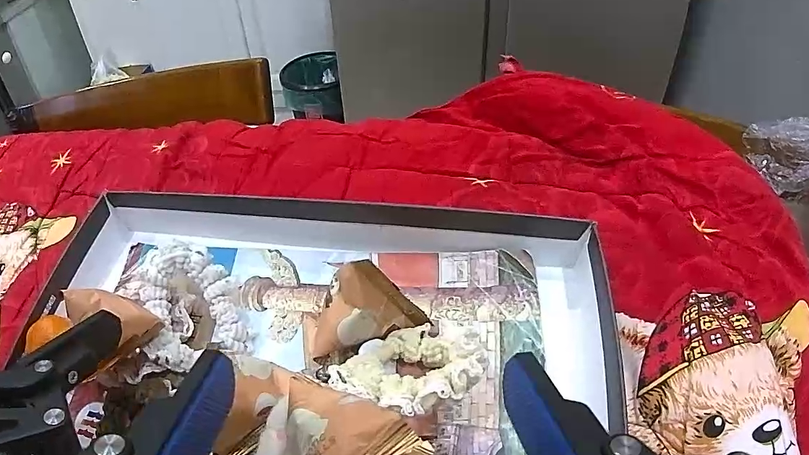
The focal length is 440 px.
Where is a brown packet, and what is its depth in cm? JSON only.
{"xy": [365, 304], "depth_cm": 18.9}
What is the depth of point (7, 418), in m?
0.089
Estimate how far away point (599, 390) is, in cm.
17.1
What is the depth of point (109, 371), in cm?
19.2
